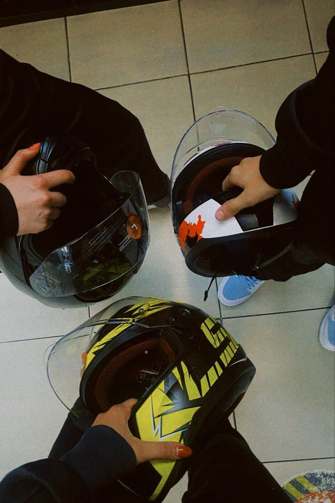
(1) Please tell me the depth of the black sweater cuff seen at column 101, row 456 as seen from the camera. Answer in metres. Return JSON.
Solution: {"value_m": 0.96}
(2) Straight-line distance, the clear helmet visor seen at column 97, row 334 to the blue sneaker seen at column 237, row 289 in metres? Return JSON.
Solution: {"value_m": 0.31}
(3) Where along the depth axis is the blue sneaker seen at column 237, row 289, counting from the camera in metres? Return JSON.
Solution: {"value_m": 1.27}
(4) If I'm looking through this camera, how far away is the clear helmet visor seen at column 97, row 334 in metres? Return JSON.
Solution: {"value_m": 1.12}
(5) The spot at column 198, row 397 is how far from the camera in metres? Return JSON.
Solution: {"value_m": 1.02}
